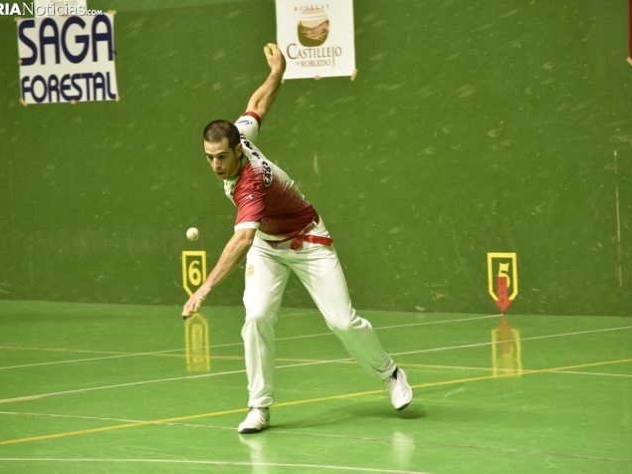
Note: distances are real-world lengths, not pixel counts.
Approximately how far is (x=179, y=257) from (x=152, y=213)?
627 millimetres

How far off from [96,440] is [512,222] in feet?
21.3

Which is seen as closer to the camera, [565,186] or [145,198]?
[565,186]

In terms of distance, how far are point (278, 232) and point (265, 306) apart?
496 mm

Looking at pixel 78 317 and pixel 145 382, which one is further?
pixel 78 317

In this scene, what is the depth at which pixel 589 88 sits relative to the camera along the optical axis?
1171cm

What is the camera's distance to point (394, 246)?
12941 millimetres

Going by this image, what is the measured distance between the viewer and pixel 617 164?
1163 centimetres

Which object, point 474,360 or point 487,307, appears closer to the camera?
point 474,360

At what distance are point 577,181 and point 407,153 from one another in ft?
6.17

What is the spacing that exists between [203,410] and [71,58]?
7896mm

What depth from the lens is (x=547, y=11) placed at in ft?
38.9

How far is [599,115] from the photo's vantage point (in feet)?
38.3

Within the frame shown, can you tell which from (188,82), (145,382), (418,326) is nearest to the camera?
(145,382)

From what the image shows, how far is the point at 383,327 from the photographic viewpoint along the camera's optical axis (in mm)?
11778

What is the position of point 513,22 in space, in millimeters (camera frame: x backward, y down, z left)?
(-12068, -2143, -1969)

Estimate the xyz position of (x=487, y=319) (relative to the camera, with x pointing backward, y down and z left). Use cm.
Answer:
(-1210, 82, -171)

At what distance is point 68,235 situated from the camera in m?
14.9

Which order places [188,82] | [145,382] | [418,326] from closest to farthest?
[145,382]
[418,326]
[188,82]

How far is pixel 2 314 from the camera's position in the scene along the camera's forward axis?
547 inches

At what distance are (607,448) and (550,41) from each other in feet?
21.4

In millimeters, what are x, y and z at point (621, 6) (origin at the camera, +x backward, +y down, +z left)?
(-11469, -2189, -2903)

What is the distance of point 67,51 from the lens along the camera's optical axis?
47.6 ft
